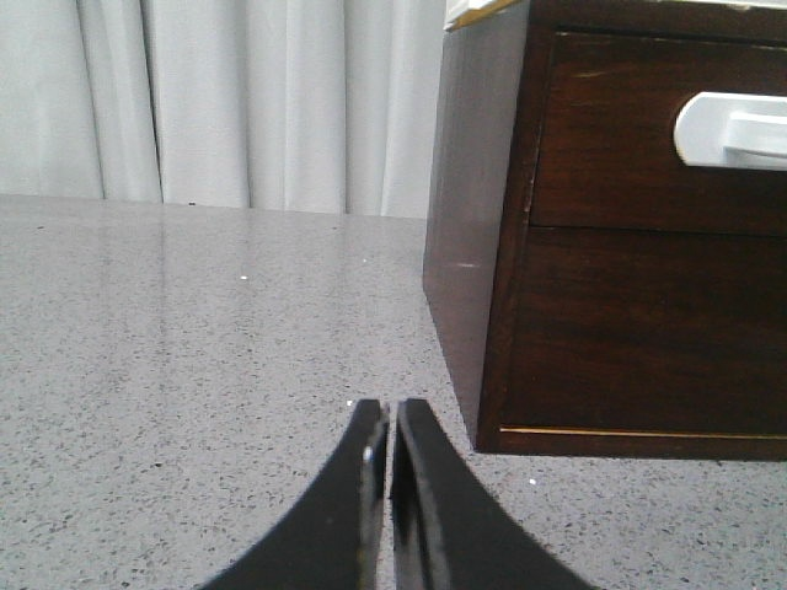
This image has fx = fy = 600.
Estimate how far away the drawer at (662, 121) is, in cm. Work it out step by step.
Real size ≈ 7.8 cm
Endpoints: (658, 228), (666, 38)
Size in pixels = √((666 − 658)² + (228 − 38)²) = 190 px
Depth = focal length × real size ÷ size in pixels = 600 × 7.8 ÷ 190 = 24.6 cm
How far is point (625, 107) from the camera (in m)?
0.252
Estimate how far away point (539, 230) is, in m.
0.266
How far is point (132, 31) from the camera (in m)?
0.675
